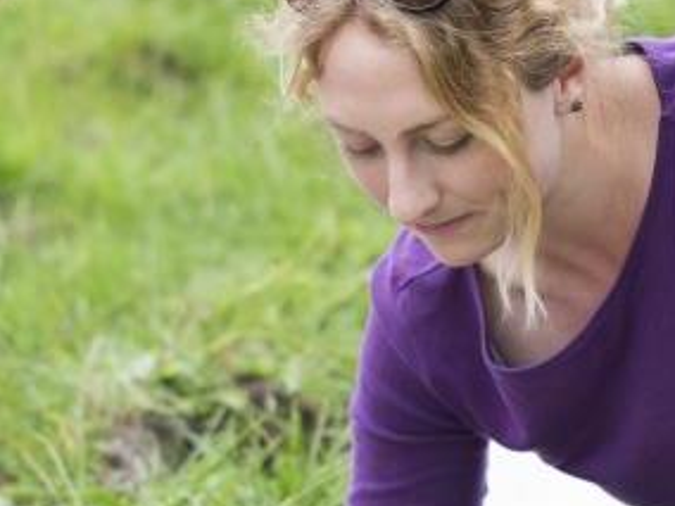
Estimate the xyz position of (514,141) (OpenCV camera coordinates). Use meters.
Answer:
(0.17, -0.11, 2.54)

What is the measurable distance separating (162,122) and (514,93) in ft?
9.67

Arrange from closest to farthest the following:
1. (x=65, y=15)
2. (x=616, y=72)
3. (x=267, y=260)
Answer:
(x=616, y=72), (x=267, y=260), (x=65, y=15)

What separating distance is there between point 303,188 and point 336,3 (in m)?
2.41

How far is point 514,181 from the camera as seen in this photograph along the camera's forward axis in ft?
8.39

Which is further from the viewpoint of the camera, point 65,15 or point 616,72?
point 65,15

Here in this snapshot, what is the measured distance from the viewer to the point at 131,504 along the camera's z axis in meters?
3.81

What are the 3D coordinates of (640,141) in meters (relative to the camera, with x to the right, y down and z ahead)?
(0.31, -0.11, 2.68)

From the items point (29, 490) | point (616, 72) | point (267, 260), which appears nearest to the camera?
point (616, 72)

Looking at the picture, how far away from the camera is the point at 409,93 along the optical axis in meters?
2.50

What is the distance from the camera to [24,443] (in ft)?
13.2

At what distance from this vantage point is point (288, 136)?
17.1ft

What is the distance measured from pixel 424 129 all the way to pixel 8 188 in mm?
2686

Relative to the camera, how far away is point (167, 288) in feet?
14.9

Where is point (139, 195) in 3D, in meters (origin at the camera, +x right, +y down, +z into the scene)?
(-0.38, -0.11, 5.01)

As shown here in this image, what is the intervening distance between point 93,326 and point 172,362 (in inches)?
10.9

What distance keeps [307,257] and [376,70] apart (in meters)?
2.12

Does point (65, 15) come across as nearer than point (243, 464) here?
No

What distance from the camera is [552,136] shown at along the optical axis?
8.61 feet

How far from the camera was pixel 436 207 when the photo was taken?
2.56 meters

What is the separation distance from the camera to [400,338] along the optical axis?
9.46 ft

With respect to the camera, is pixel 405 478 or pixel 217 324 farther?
pixel 217 324

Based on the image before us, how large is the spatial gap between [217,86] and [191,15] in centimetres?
33
